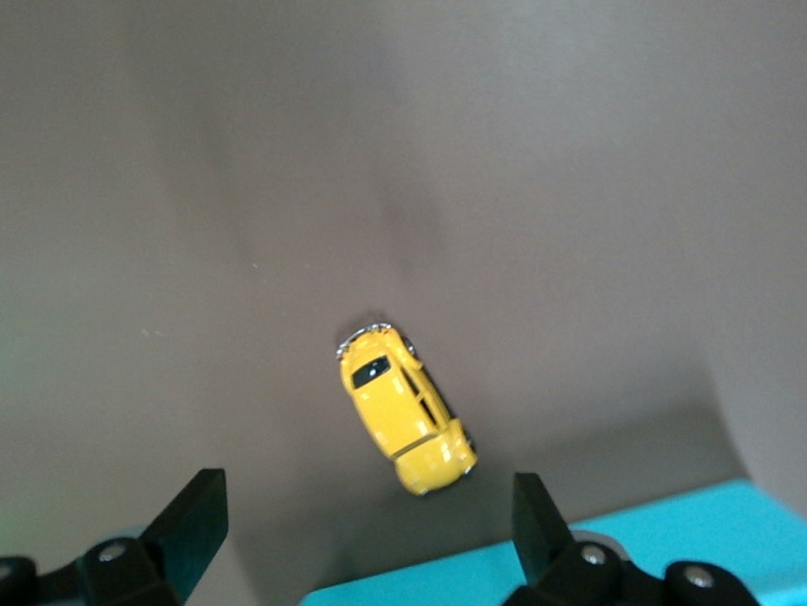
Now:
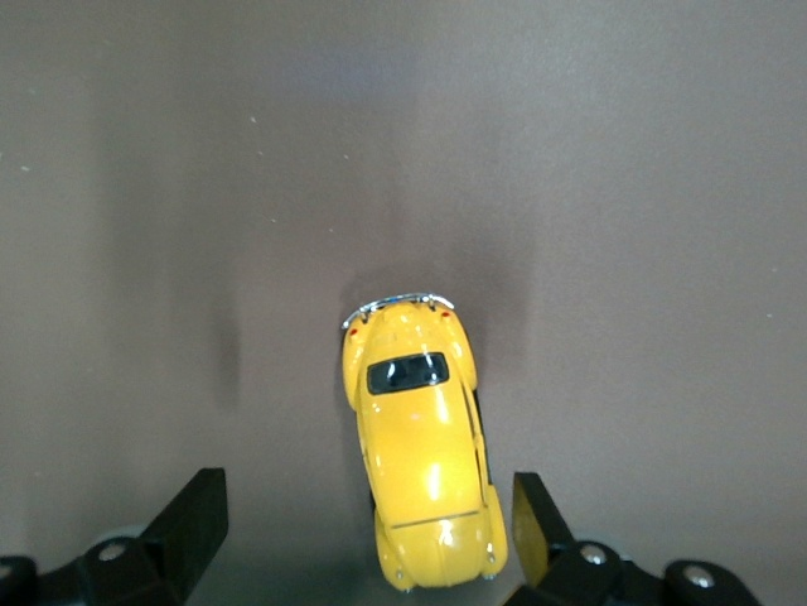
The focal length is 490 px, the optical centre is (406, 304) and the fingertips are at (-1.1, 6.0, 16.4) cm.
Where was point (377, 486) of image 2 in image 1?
[377, 439]
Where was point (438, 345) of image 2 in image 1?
[383, 351]
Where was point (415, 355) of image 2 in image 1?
[367, 360]
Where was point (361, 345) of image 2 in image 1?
[346, 365]
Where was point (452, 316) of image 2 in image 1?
[390, 331]
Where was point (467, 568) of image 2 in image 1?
[452, 471]
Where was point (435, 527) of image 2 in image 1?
[419, 451]
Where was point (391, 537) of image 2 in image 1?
[399, 464]
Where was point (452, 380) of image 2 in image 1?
[393, 368]
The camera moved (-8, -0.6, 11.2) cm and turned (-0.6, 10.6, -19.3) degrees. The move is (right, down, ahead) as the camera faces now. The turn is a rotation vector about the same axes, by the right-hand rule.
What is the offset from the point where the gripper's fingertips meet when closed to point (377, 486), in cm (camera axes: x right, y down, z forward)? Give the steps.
Match in image 1: (377, 439)
Lens distortion: small
Without the rotation = (377, 439) rotated by (0.6, -10.6, 19.3) degrees = (242, 405)
Parallax in x = 242 - 377 = -135 px
Pixels from centre = 242 - 406 = -164 px
Depth = (focal length × move right - pixels from centre × move ahead) / parallax = (490 × (-8) - (-164) × 11.2) / (-135) = (-3920 - (-1836.8)) / (-135) = -2083.2 / (-135) = 15.4 cm
Right of the camera = (x - centre x) × depth / focal length = (377 - 406) × 15.4 / 490 = -0.9 cm
Down from the camera = (y - centre y) × depth / focal length = (486 - 304) × 15.4 / 490 = 5.7 cm
Offset = (right, down, depth) - fingertips = (-0.9, 5.7, 15.4) - (-1.1, 6.0, 16.4) = (0.2, -0.3, -1.0) cm
Is that point where the fingertips would close? yes
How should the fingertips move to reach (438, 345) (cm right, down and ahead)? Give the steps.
Match in image 1: (383, 351)
Lens distortion: small
Without the rotation = (383, 351) rotated by (0.6, -10.6, 19.3) degrees = (278, 321)
Parallax in x = 278 - 438 = -160 px
Pixels from centre = 278 - 406 = -128 px
Depth = (focal length × move right - pixels from centre × move ahead) / parallax = (490 × (-8) - (-128) × 11.2) / (-160) = (-3920 - (-1433.6)) / (-160) = -2486.4 / (-160) = 15.5 cm
Right of the camera = (x - centre x) × depth / focal length = (438 - 406) × 15.5 / 490 = 1.0 cm
Down from the camera = (y - centre y) × depth / focal length = (345 - 304) × 15.5 / 490 = 1.3 cm
Offset = (right, down, depth) - fingertips = (1.0, 1.3, 15.5) - (-1.1, 6.0, 16.4) = (2.1, -4.7, -0.9) cm
Is that point where the fingertips would close? no
